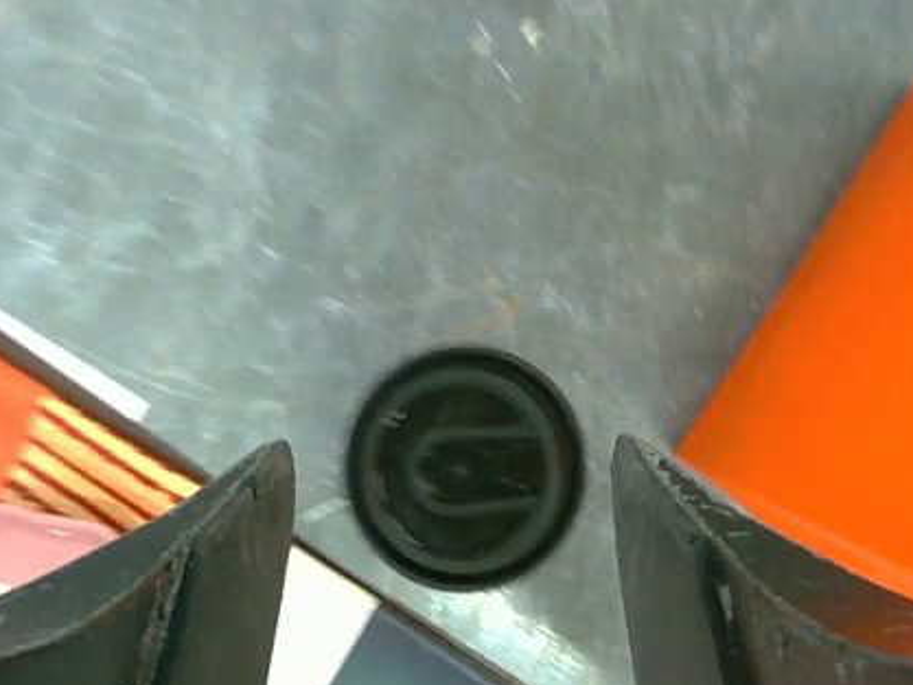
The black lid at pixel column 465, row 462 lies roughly 15 cm from the fingertips.
